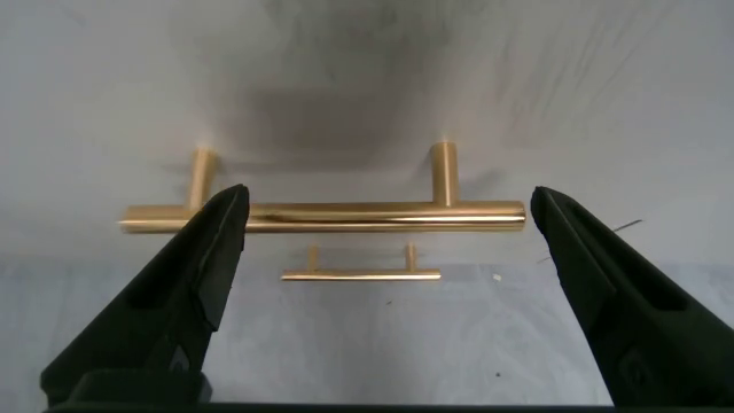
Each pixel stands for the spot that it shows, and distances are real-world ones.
Operator: How distant is the point at x=400, y=350 from the point at x=237, y=326? Tell me briefly.
Robot: It's about 232 millimeters.
Operator: What depth would a depth sensor at the camera report for the point at x=44, y=342? Tell me briefly.
Robot: Roughly 555 millimeters from the viewpoint.
Operator: What distance is the point at x=310, y=332 from the camera at? Tell me briefly.
Robot: Around 522 millimeters.
Operator: Camera distance of the point at x=400, y=350? Tell me briefly.
Robot: Estimated at 504 millimeters.
